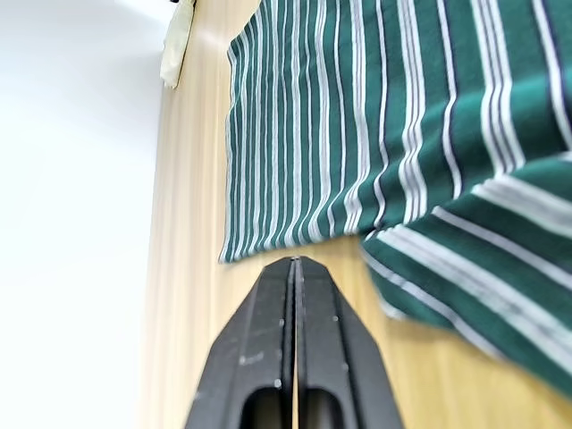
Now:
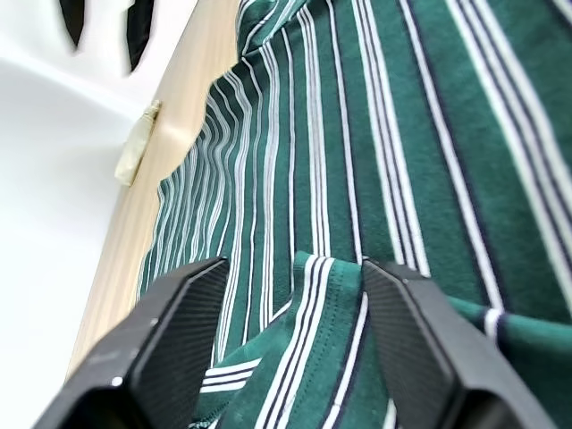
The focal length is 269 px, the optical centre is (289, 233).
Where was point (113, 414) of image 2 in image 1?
on the gripper
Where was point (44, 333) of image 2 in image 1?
[130, 215]
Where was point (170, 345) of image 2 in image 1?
on the gripper
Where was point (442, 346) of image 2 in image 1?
on the gripper
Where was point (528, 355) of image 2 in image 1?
on the gripper
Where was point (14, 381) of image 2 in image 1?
[113, 251]
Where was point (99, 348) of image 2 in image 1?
on the gripper
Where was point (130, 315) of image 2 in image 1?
on the gripper
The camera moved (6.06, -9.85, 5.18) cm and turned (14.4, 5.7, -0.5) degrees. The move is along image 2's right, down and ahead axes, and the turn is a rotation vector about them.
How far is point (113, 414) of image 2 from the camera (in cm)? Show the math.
Match in image 1: it moves with the camera, so can't triangulate
Estimated depth: about 5.0 cm
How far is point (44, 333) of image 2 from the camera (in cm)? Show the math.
Match in image 1: (130, 215)
Lens distortion: small
Corrected for the turn = (130, 215) rotated by (-14.4, -5.7, 0.5) degrees = (89, 283)
Disparity in y = 283 - 333 = -50 px
Pixels from centre = 283 - 233 = 50 px
Depth = (focal length * move down - pixels from centre * move ahead) / disparity = (269 * (-9.85) - 50 * 5.18) / (-50) = (-2649.65 - 259) / (-50) = -2908.65 / (-50) = 58.2 cm
